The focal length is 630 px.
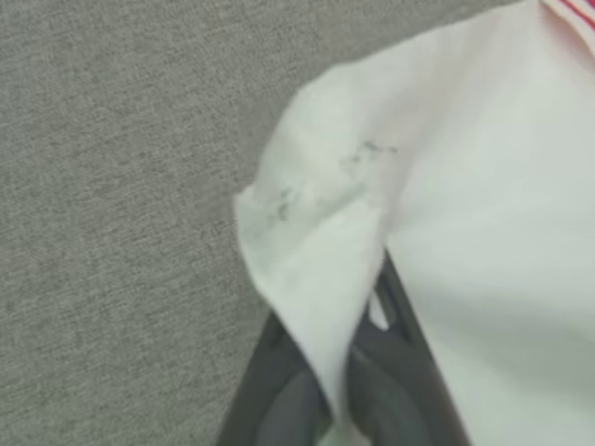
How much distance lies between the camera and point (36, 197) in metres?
0.172

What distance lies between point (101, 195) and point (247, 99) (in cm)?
4.9

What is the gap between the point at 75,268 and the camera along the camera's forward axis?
0.534 feet

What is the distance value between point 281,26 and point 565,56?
83mm

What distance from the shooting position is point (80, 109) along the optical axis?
18.2 cm

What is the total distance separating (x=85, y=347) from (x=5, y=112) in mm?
78

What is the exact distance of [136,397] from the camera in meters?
0.149

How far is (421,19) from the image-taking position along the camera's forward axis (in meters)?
0.186

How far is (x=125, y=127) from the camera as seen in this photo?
7.02 inches

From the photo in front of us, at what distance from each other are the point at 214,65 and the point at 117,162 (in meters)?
0.041

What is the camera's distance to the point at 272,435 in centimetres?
6.7

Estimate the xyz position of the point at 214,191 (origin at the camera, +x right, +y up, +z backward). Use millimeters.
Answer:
(-22, 9, -168)

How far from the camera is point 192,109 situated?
0.587 feet

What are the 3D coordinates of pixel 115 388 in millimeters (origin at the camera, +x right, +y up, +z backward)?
(-44, -40, -151)

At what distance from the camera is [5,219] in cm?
17.0

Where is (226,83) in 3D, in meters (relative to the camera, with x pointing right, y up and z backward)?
(-0.021, 0.041, -0.182)

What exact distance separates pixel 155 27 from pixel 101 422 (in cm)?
11.7
